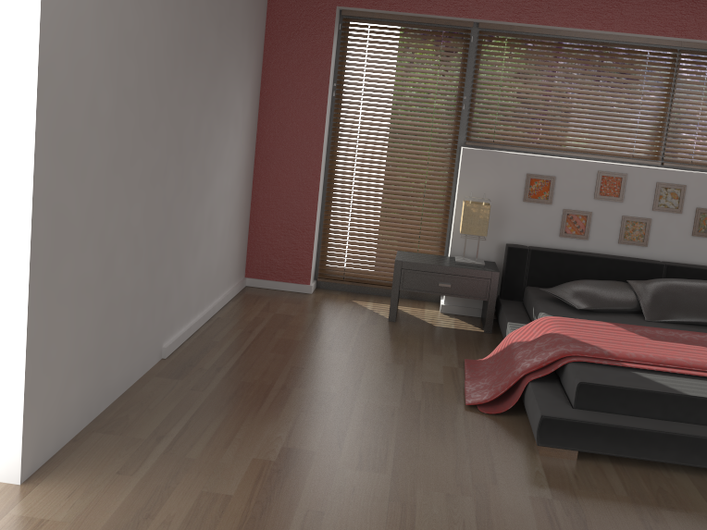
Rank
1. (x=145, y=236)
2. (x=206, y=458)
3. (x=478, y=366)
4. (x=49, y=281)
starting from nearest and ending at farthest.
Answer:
(x=49, y=281) → (x=206, y=458) → (x=145, y=236) → (x=478, y=366)

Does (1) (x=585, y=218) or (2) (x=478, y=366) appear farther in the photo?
(1) (x=585, y=218)

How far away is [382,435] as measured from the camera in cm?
363

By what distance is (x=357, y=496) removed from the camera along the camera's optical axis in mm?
3042

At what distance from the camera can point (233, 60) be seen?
5.06m

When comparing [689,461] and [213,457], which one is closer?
[213,457]

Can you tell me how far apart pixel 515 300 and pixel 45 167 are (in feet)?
12.2

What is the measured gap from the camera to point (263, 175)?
6.04m

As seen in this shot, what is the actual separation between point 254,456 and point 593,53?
13.2 ft

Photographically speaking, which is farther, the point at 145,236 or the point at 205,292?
the point at 205,292

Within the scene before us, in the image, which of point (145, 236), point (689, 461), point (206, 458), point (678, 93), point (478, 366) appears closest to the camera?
point (206, 458)

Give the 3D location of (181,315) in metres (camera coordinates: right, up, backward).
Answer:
(-0.96, -0.28, -4.62)

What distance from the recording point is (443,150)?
19.9ft

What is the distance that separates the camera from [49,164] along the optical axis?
9.10ft

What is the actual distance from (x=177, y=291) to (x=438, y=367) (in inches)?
59.7

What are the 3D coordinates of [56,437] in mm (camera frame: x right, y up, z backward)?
(-1119, -648, -3128)

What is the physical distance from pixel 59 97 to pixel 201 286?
7.49ft

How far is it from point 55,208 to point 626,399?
2.50 meters

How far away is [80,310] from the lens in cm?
320

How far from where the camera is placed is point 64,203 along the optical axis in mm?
2926

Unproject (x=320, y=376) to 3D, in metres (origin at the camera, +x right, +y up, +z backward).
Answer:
(-0.17, -0.58, -4.31)

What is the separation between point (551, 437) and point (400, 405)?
2.57 feet

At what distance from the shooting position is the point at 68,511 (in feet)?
8.97
